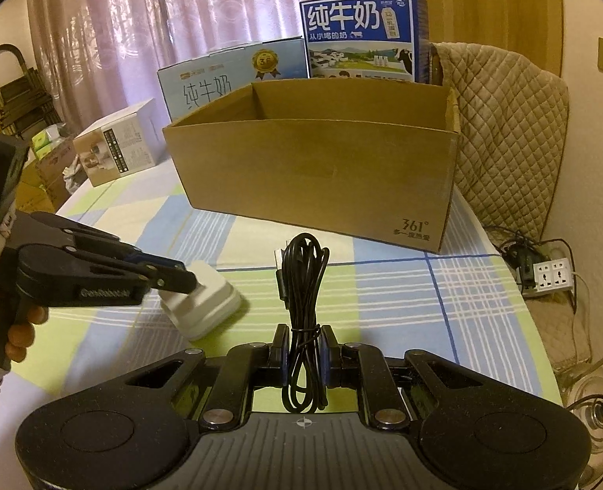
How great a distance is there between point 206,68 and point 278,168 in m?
0.32

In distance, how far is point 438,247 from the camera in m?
0.27

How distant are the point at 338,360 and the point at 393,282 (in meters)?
0.18

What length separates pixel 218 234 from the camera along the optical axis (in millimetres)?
347

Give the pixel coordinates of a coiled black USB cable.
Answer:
(302,288)

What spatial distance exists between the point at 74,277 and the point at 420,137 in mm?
247

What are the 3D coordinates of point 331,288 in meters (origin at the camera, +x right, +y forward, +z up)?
(0.027, 0.264, -0.040)

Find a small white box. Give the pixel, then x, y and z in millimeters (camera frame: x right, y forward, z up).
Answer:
[120,147], at (-380, 511, 211)

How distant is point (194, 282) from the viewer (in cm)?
23.0

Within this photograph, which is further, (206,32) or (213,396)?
(206,32)

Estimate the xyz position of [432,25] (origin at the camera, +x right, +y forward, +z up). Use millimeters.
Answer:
(268, 439, 465)

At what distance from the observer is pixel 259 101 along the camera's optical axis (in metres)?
0.47

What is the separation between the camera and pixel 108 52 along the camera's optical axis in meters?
1.08

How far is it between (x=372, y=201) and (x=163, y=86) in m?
0.45

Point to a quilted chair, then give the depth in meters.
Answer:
(508, 142), 0.538 meters

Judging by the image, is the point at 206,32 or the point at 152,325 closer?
the point at 152,325

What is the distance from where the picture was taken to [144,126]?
0.51m

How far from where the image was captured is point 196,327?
22.5cm

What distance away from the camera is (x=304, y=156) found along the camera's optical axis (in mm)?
266

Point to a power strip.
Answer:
[550,276]

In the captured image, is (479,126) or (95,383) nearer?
(95,383)
